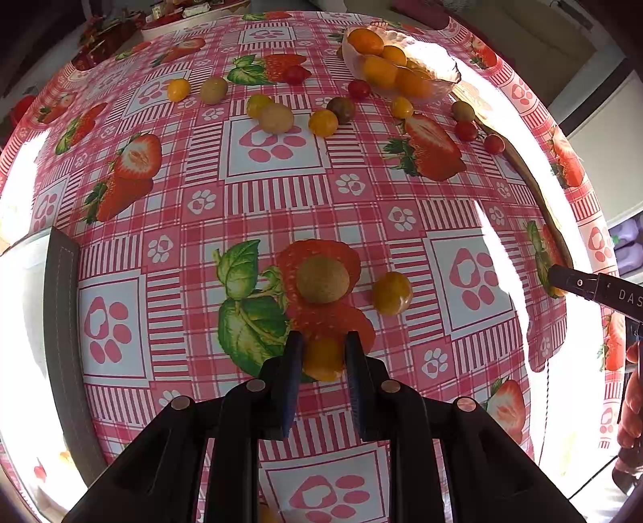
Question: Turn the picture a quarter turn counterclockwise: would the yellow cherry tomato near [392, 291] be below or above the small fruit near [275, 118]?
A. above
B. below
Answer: A

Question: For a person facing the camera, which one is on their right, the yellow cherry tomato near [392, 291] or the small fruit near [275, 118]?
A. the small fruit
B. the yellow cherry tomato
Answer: A

